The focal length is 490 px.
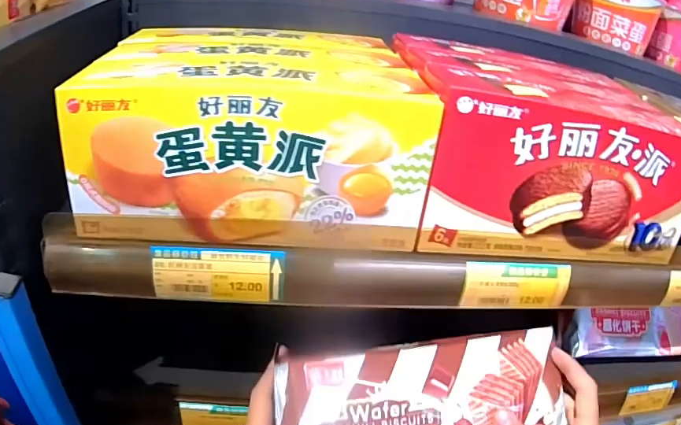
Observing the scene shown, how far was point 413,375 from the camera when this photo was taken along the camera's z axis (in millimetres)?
344

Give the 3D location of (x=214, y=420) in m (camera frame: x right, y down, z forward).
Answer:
(-0.115, 0.187, 0.397)

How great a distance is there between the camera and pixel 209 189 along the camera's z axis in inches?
11.26

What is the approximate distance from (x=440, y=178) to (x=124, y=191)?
19.9cm

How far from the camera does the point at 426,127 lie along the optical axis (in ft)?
0.917

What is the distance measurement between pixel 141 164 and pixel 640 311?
54.1 centimetres

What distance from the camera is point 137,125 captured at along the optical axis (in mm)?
262

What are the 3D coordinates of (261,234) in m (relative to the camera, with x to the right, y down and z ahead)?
(-0.050, 0.014, 0.306)

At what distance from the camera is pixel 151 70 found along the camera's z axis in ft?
0.886

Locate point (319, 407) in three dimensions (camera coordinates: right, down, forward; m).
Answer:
(-0.015, 0.140, 0.328)

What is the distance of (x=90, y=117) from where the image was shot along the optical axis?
0.836ft

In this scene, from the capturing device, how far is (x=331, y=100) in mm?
266

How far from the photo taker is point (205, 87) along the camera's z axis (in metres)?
0.260

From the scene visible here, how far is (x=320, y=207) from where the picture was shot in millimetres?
300
